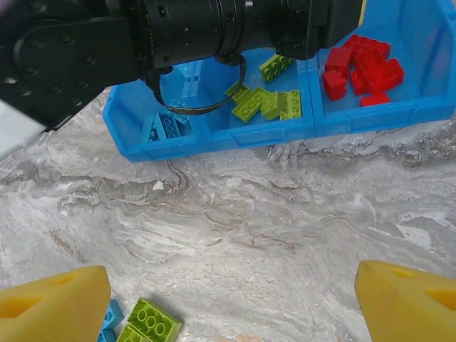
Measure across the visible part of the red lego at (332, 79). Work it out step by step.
True size ≈ 4.2 cm
Endpoints: (329, 70), (340, 97)
Size in pixels = sqrt((340 - 329)^2 + (97 - 70)^2) = 29 px
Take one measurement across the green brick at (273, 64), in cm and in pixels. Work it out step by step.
True size ≈ 3.1 cm
Endpoints: (269, 59), (280, 73)
Size in pixels = sqrt((280 - 269)^2 + (73 - 59)^2) = 18 px
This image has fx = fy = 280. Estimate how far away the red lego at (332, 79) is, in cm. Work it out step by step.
Distance = focal length * true size / size in pixels = 280 * 4.2 / 29 = 40.6 cm
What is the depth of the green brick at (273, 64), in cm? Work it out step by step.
Distance = focal length * true size / size in pixels = 280 * 3.1 / 18 = 48.2 cm
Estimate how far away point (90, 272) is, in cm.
8.4
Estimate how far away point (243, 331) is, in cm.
31.7
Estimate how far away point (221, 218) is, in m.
0.395
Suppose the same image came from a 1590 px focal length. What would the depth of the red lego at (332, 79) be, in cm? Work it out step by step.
Distance = focal length * true size / size in pixels = 1590 * 4.2 / 29 = 230.3 cm
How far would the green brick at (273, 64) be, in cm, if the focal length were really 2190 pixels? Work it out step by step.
Distance = focal length * true size / size in pixels = 2190 * 3.1 / 18 = 377.2 cm
